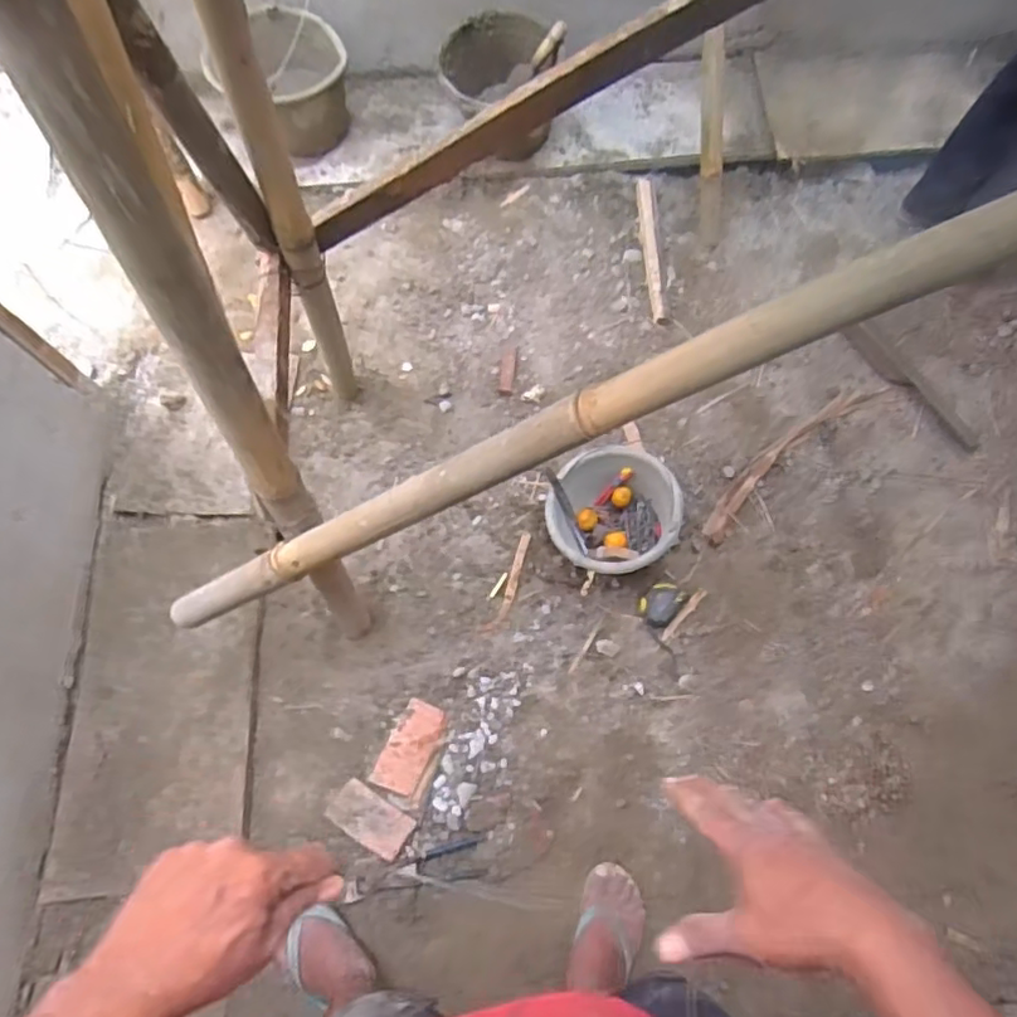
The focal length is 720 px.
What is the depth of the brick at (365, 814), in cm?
123.2
